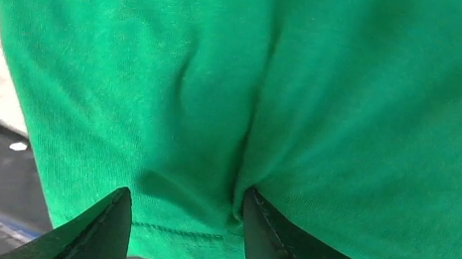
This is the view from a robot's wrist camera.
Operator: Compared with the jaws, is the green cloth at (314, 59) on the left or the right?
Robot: right
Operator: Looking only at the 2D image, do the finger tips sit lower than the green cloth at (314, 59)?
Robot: yes
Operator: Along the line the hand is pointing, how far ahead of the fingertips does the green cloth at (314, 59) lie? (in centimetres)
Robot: 1.0 centimetres
